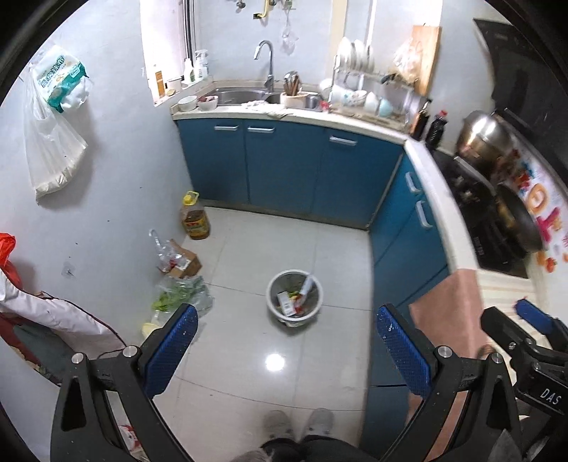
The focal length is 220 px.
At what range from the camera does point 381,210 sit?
3.954ft

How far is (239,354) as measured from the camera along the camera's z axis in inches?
38.91

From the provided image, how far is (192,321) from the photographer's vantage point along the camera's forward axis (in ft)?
0.326

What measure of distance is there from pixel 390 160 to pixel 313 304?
2.691 feet

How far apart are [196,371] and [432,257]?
1.180 m

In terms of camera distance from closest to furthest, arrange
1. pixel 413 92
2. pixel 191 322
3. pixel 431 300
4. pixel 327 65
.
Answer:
pixel 191 322
pixel 431 300
pixel 413 92
pixel 327 65

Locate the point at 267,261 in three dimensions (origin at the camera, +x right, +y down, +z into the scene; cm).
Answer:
(-10.7, 13.2, 132.4)

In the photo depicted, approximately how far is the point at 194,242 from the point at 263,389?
1.021 m

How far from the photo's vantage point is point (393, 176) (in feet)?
3.438

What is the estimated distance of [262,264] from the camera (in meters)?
1.311

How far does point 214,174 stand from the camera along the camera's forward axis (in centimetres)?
126.9

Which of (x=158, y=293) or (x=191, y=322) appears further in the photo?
(x=158, y=293)

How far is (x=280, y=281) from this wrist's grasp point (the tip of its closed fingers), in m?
0.901

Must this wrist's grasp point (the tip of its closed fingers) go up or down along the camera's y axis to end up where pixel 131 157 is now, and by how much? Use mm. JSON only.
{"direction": "up", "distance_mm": 399}

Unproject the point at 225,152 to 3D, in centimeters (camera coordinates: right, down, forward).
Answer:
(-33.4, -49.0, 112.3)

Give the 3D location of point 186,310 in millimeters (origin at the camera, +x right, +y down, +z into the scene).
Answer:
(-49, 35, 96)

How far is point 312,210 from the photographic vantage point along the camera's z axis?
139.9 centimetres

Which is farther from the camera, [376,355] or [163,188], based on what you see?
[163,188]

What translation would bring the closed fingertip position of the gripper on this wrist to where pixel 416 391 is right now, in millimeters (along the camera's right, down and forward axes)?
(52, 25, -72)

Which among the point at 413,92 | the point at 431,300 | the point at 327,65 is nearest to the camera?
the point at 431,300

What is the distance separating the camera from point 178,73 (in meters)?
0.932

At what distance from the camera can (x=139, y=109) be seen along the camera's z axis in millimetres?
672

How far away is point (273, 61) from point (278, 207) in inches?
39.49

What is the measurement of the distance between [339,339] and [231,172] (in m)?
1.135

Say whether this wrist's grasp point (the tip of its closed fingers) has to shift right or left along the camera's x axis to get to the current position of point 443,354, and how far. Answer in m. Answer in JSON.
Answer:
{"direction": "right", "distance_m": 0.062}

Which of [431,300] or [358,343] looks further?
[358,343]

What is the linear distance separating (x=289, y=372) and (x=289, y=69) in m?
1.761
